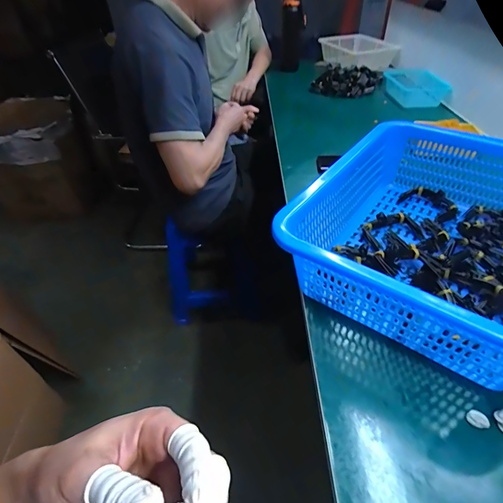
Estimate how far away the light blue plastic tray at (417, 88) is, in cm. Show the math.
Edge pixels: (384, 88), (451, 88)
Physical size ≈ 23.7 cm
Size in the image = 451 − 384 = 67 px
Focal length ≈ 330 px
Distance = focal length × physical size ÷ size in the image = 330 × 23.7 ÷ 67 = 116.7 cm
